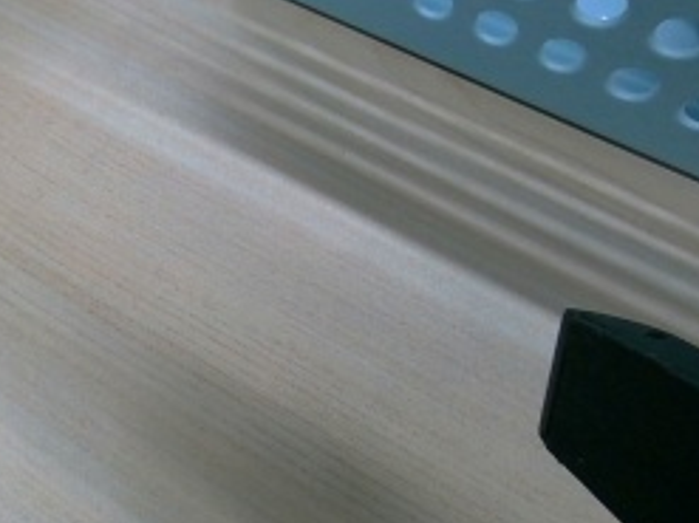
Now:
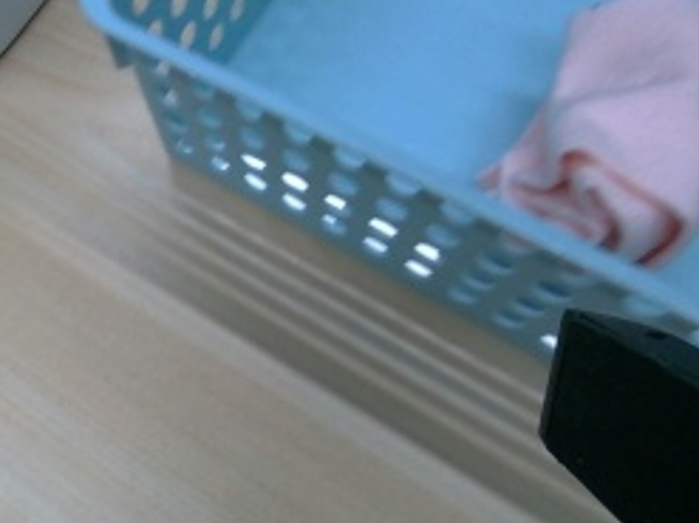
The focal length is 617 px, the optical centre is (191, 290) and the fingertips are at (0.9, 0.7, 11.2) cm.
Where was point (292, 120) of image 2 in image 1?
out of view
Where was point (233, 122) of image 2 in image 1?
out of view
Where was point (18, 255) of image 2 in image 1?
[25, 114]
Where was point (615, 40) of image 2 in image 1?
out of view
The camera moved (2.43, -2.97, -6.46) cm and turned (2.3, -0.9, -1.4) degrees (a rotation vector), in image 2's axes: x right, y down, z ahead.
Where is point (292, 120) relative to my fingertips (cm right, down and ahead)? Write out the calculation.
Match in image 1: out of view, so can't triangulate
Depth ≈ 15.0 cm
Right of the camera = (x - centre x) · depth / focal length = (292 - 191) · 15.0 / 617 = 2.5 cm
Down from the camera = (y - centre y) · depth / focal length = (120 - 290) · 15.0 / 617 = -4.1 cm
From the fingertips = (right, down, depth) - fingertips = (2.5, -4.1, 15.0) - (0.9, 0.7, 11.2) = (1.6, -4.8, 3.8) cm
Between the fingers? no
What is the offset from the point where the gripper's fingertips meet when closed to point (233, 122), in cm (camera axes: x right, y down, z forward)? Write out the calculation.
Match in image 1: out of view, so can't triangulate
Depth ≈ 17.7 cm
Right of the camera = (x - centre x) · depth / focal length = (233 - 191) · 17.7 / 617 = 1.2 cm
Down from the camera = (y - centre y) · depth / focal length = (122 - 290) · 17.7 / 617 = -4.8 cm
From the fingertips = (right, down, depth) - fingertips = (1.2, -4.8, 17.7) - (0.9, 0.7, 11.2) = (0.3, -5.5, 6.5) cm
Between the fingers? no
